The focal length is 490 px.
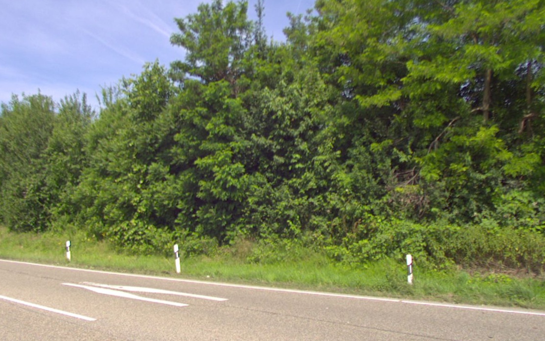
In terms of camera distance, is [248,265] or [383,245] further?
[248,265]

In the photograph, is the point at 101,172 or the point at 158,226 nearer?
the point at 158,226

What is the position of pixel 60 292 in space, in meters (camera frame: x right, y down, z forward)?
(-5.11, 2.83, 11.09)

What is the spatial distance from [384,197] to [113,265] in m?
10.3

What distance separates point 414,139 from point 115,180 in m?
14.5

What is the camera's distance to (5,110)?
32328 mm

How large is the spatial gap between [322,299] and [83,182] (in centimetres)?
1884

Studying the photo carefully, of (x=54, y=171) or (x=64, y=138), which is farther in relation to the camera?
(x=54, y=171)

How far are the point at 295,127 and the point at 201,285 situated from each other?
711 cm

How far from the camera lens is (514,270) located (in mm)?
13346

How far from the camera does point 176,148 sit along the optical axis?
2056cm

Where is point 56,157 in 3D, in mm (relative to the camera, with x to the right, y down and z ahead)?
(-12510, -813, 27122)

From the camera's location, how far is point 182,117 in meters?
21.2

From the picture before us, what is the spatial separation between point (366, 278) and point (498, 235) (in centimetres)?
389

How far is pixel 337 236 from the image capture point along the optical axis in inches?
658

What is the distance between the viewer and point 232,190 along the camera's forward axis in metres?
18.8

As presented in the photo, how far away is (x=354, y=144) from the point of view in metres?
17.5

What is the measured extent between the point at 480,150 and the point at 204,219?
32.8ft

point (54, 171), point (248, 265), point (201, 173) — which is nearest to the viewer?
point (248, 265)

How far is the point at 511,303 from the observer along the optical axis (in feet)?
34.1

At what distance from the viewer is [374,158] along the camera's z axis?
53.5ft

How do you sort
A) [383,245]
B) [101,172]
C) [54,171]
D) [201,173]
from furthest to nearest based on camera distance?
[54,171] → [101,172] → [201,173] → [383,245]

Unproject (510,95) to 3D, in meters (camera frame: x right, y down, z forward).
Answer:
(7.45, -2.23, 16.80)
